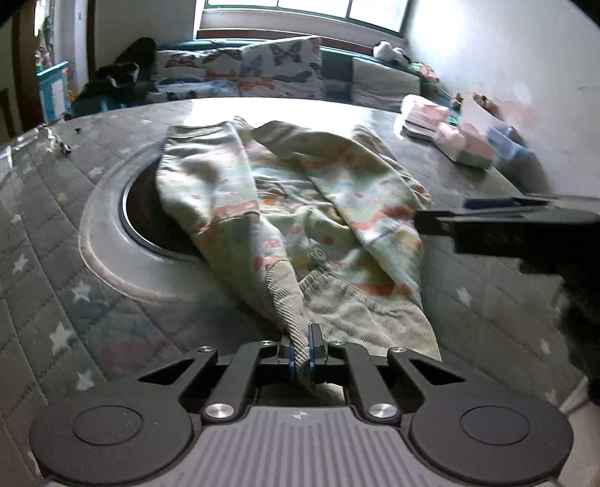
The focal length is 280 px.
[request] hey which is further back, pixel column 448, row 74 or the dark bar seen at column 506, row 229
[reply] pixel column 448, row 74
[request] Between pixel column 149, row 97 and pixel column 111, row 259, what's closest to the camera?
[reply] pixel column 111, row 259
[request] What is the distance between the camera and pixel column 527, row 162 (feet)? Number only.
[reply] 4.4
